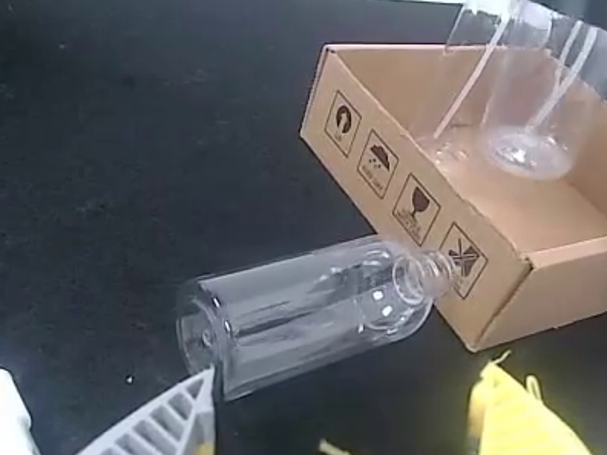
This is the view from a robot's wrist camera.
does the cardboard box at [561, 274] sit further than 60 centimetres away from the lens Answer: no
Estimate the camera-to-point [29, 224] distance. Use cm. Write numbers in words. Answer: twenty-eight centimetres
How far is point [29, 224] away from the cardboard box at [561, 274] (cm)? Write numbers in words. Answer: twenty-one centimetres
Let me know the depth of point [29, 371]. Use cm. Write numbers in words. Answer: twenty-three centimetres
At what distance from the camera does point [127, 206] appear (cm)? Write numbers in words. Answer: thirty-one centimetres
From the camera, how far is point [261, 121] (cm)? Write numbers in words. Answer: thirty-eight centimetres
